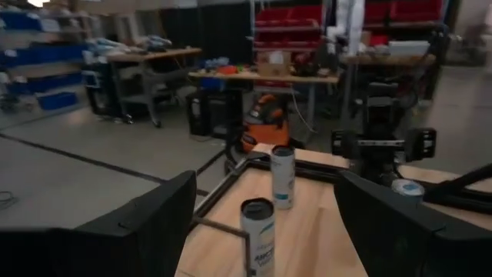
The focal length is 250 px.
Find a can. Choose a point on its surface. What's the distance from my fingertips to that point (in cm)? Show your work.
Where the fingertips would meet: pixel (270, 184), depth ≈ 11.0 cm
Can: pixel (282, 166), depth ≈ 57.0 cm
Ahead = object depth - fingertip depth = 57.0 - 11.0 = 46.0 cm
Right of the fingertips ≈ 7.0 cm
Down from the fingertips ≈ 3.9 cm
Distance = √(ahead² + right² + down²) = √(46.0² + 7.0² + 3.9²) = 46.7 cm
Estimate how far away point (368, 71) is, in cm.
274.3
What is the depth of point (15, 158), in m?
2.866
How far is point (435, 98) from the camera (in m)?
3.891
